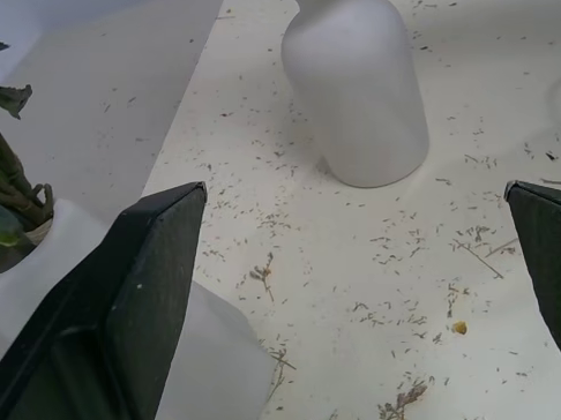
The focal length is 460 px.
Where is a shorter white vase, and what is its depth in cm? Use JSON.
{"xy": [346, 53], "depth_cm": 23.5}
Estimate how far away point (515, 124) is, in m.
0.303
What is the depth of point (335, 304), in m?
0.253
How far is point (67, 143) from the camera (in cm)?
49.1
